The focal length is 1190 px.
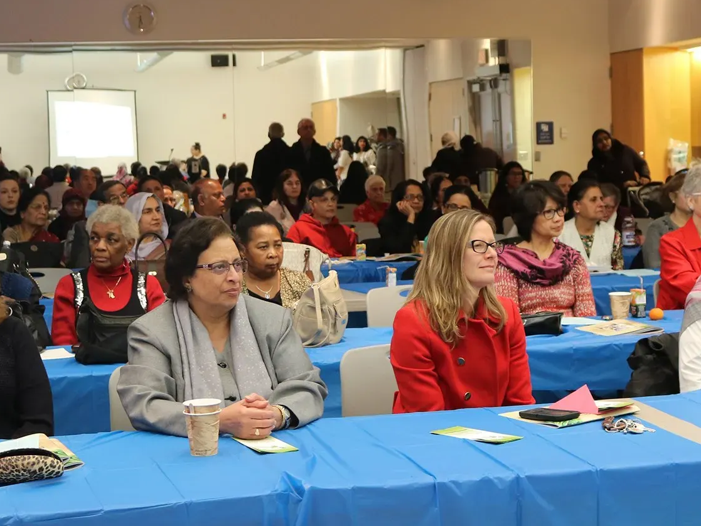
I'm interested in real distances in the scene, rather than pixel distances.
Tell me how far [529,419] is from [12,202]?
8010 millimetres

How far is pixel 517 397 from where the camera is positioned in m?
3.85

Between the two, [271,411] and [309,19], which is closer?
[271,411]

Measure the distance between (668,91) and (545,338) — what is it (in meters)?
10.4

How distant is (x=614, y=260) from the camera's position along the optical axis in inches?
297

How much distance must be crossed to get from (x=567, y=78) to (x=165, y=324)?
40.3 feet

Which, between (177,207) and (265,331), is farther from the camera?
(177,207)

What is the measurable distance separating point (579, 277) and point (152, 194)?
344cm

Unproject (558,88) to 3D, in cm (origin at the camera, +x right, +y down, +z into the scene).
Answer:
(260, -218, 1496)

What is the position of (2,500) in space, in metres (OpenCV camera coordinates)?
(-0.74, 0.51, 2.51)

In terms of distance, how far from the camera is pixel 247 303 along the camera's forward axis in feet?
11.4

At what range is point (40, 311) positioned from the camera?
5.09 m

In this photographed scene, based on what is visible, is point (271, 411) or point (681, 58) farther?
point (681, 58)

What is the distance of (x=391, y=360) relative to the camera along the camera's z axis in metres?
3.75

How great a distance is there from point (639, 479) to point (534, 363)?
2.06m

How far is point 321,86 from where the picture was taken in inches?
560

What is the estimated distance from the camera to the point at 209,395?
330 centimetres

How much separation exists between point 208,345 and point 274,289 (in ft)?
5.56

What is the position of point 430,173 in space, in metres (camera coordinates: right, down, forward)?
(0.97, -1.09, 14.54)

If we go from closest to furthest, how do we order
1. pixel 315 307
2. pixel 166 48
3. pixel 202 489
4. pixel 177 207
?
pixel 202 489 < pixel 315 307 < pixel 177 207 < pixel 166 48

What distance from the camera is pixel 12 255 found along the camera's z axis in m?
5.87

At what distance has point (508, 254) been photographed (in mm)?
5473

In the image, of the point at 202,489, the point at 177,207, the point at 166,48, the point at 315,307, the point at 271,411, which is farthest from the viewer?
the point at 166,48
